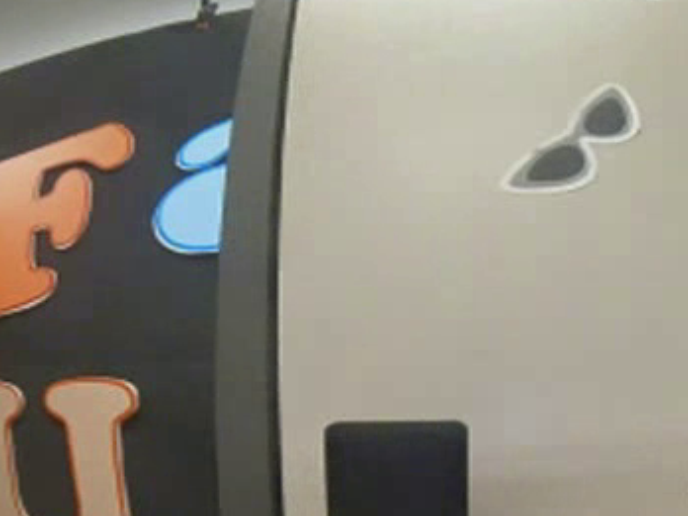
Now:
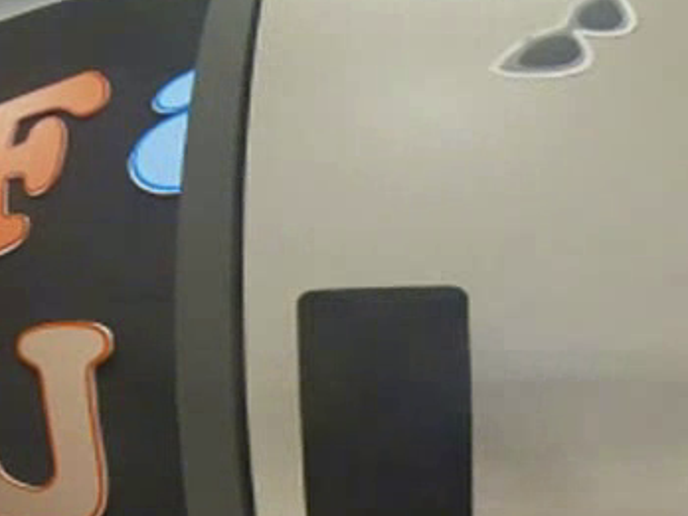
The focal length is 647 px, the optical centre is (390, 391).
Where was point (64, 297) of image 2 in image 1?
[90, 352]
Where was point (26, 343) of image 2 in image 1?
[53, 395]
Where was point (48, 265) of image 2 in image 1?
[74, 320]
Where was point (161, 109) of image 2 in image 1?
[184, 166]
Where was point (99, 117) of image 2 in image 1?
[124, 171]
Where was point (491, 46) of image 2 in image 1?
[501, 158]
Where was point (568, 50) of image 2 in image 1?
[573, 161]
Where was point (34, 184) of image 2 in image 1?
[60, 238]
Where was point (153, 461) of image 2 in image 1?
[176, 512]
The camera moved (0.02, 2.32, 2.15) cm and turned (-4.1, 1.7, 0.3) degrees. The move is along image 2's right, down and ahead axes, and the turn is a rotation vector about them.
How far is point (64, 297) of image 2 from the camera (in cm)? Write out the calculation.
Same point in image 1: (90, 352)
Lens distortion: too large to triangulate
Estimated depth ≈ 76.8 cm
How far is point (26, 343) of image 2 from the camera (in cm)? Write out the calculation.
Same point in image 1: (53, 395)
Lens distortion: too large to triangulate
Estimated depth ≈ 77.2 cm
